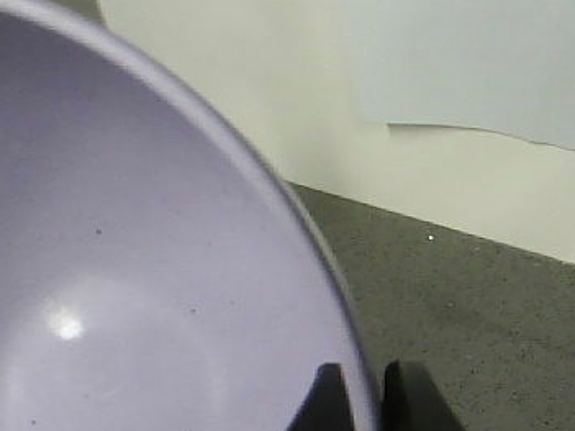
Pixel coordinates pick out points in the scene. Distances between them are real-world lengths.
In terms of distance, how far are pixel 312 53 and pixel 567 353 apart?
0.342m

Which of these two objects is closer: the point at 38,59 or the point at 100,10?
the point at 38,59

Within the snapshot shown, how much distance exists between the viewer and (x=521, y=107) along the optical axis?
23.11 inches

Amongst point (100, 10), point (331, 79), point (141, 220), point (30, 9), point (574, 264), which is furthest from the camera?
point (100, 10)

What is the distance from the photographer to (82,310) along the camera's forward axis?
165mm

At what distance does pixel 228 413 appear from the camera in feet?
0.510

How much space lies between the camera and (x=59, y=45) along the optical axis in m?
0.125

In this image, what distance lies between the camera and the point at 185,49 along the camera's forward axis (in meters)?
0.852

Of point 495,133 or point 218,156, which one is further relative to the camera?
point 495,133

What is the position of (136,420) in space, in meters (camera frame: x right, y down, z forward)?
(-0.029, 0.041, 0.163)

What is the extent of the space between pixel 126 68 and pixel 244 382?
2.59 inches

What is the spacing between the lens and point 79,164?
0.148 meters

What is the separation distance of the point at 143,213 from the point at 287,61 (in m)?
0.617

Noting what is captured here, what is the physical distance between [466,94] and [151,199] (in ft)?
1.642

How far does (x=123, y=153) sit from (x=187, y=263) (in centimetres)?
2.4

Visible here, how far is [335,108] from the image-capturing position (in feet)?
2.439

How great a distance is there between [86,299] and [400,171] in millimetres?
586

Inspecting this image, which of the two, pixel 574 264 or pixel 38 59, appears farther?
pixel 574 264

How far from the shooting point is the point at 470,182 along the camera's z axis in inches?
26.64

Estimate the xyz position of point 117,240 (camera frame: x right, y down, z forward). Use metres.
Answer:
(-0.032, 0.005, 0.157)

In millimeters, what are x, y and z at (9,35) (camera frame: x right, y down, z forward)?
(-40, -26, 124)

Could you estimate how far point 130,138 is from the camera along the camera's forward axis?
13.9 cm

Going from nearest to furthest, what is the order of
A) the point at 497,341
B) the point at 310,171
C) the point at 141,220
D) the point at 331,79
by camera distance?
1. the point at 141,220
2. the point at 497,341
3. the point at 331,79
4. the point at 310,171
